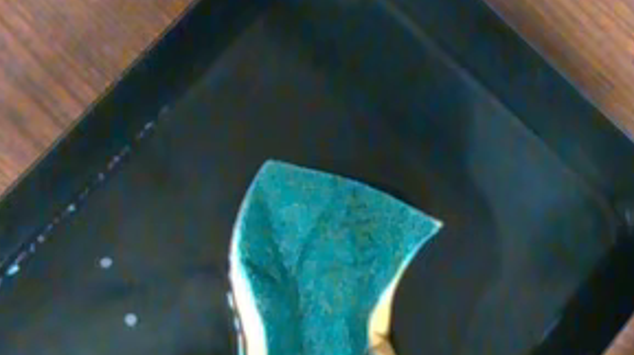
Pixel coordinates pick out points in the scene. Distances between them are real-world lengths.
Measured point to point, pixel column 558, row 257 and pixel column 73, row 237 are 7.4 inches apart.
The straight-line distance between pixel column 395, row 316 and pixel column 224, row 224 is 3.0 inches.
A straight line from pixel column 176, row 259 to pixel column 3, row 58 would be 3.8 inches long.
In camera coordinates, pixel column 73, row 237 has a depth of 10.9 inches.
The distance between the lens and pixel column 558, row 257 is 11.2 inches.
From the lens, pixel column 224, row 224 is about 11.1 inches away.
